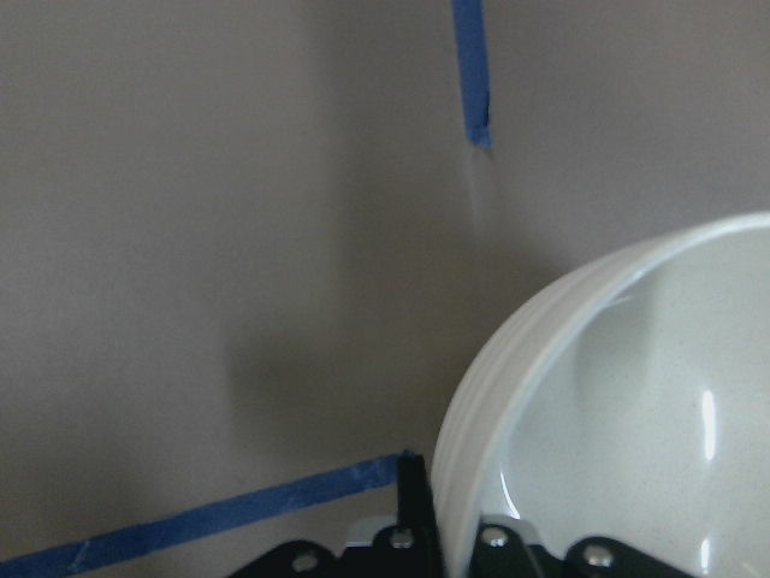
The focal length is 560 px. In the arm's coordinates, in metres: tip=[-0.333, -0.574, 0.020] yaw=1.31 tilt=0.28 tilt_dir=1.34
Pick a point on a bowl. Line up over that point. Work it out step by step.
Bowl: pixel (626, 399)
Spot straight below the gripper: (405, 457)
Gap right in the image ~ 0.068 m
Gap up in the image ~ 0.019 m
Image right, in the arm's axes = (cos(yaw), sin(yaw)) = (cos(1.31), sin(1.31)) = (0.258, 0.966)
Image up, in the arm's axes = (-sin(yaw), cos(yaw)) = (-0.966, 0.258)
Move = gap right * image right + gap up * image up = 0.068 * (0.258, 0.966) + 0.019 * (-0.966, 0.258) = (-0.001, 0.071) m
Goal = tip + move = (-0.333, -0.574) + (-0.001, 0.071) = (-0.334, -0.503) m
Length of the move = sqrt((-0.001)**2 + 0.071**2) = 0.071 m
Lined up to begin with (within 0.02 m)? 0.071 >= 0.02, so no
